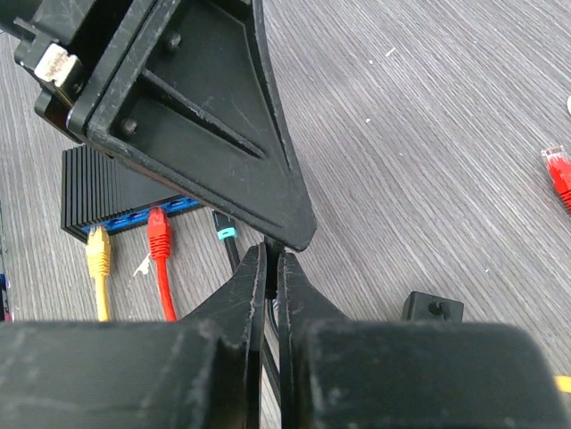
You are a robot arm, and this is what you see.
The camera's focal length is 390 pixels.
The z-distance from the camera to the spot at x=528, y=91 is 27.0 centimetres.
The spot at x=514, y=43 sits 28.8 centimetres from the camera.
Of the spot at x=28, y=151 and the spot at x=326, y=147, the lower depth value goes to the spot at x=326, y=147.
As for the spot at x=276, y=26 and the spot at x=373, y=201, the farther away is the spot at x=276, y=26.
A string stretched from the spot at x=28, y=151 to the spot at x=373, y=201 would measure 29.0 centimetres.
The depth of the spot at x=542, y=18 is 29.4 centimetres.
